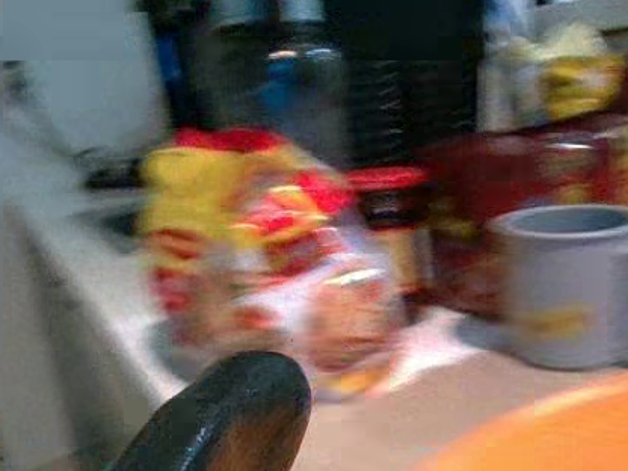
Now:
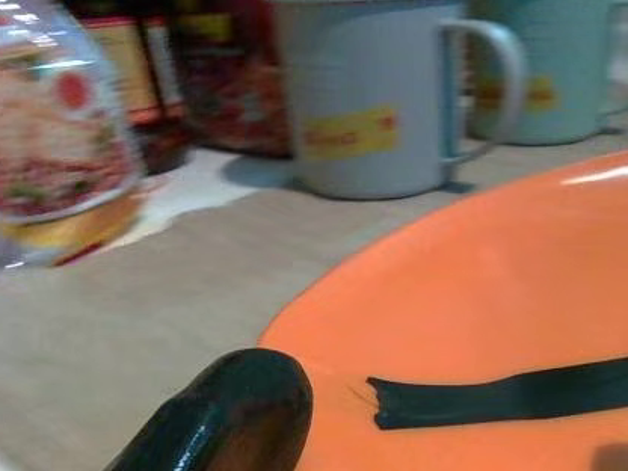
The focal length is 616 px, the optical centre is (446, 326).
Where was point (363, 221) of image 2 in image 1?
[551, 388]
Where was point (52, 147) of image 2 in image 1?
[355, 328]
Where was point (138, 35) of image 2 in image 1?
[410, 235]
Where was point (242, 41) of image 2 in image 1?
[479, 241]
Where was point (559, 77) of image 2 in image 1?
out of view
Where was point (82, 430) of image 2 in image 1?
out of view
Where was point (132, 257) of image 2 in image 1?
[392, 401]
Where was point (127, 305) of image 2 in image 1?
[389, 438]
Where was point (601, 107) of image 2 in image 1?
out of view
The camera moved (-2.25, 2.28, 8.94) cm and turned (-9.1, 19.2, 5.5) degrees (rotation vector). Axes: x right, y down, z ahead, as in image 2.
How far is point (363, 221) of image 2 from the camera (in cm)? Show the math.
In image 1: (551, 388)
Lens distortion: small
With the camera's turn undone = (551, 388) rotated by (9.1, -19.2, -5.5) degrees = (343, 289)
Shift in y = 289 − 221 = 68 px
Pixels from centre = 289 − 326 = -37 px
Depth = (focal length × move down − pixels from centre × move ahead) / shift = (616 × 2.28 − (-37) × 8.94) / 68 = (1404.48 − (-330.78)) / 68 = 1735.26 / 68 = 25.5 cm
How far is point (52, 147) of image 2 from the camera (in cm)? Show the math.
In image 1: (355, 328)
Lens distortion: small
With the camera's turn undone = (355, 328) rotated by (9.1, -19.2, -5.5) degrees = (117, 244)
Shift in y = 244 − 147 = 97 px
Pixels from centre = 244 − 326 = -82 px
Depth = (focal length × move down − pixels from centre × move ahead) / shift = (616 × 2.28 − (-82) × 8.94) / 97 = (1404.48 − (-733.08)) / 97 = 2137.56 / 97 = 22.0 cm
